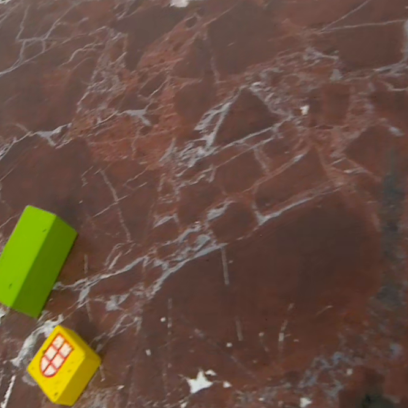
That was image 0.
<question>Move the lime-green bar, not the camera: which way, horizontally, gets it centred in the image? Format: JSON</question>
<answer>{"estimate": "right"}</answer>
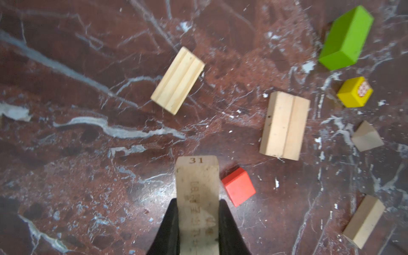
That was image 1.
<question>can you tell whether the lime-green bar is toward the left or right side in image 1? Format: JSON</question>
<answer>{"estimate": "right"}</answer>
